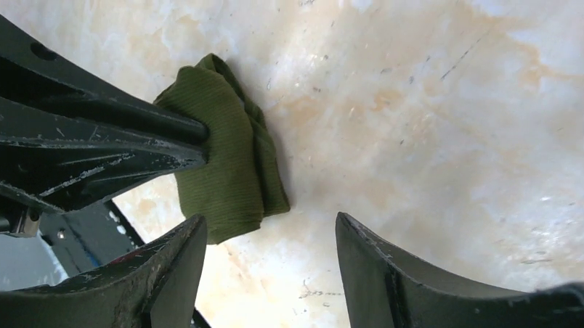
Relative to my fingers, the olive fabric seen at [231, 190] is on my left.
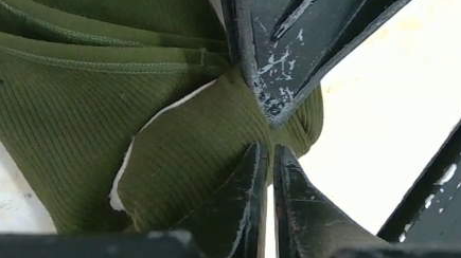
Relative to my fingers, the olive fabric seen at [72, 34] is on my left.
